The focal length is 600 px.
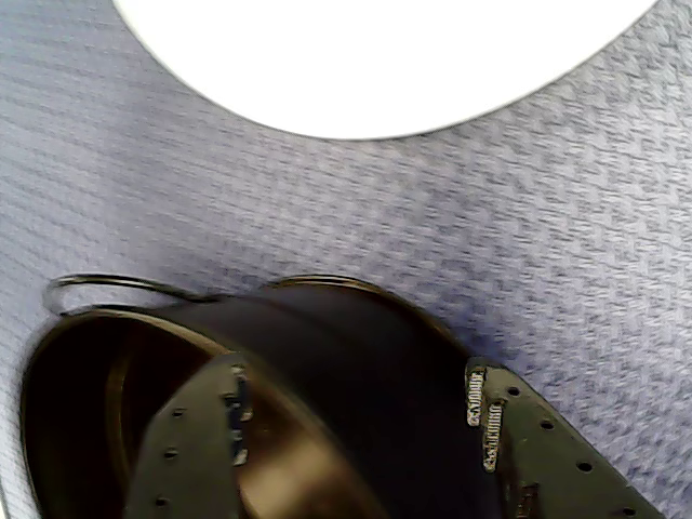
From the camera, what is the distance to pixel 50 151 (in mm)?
260

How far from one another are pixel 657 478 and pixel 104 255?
0.261m

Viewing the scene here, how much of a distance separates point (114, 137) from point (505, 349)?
19.2 centimetres

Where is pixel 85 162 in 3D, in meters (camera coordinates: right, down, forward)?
(-0.148, -0.046, 0.252)

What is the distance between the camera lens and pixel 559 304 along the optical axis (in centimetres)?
18.0

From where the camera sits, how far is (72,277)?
274 millimetres

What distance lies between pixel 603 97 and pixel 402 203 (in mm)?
77

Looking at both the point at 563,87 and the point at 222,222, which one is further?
the point at 222,222

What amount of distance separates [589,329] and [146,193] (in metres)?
0.191

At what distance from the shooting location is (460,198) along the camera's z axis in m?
0.188

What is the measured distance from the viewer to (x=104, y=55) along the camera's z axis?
23.2 cm

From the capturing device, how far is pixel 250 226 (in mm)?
229

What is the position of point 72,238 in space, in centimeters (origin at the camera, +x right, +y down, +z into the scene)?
(-16.4, -0.9, 26.8)

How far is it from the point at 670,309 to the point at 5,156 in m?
0.340

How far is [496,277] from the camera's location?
189 millimetres

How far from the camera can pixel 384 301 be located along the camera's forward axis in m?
0.201

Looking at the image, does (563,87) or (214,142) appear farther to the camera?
(214,142)

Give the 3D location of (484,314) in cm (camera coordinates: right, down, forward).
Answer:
(3.1, 1.9, 19.3)

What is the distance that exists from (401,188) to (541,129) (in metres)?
0.052

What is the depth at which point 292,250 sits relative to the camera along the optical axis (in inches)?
8.81
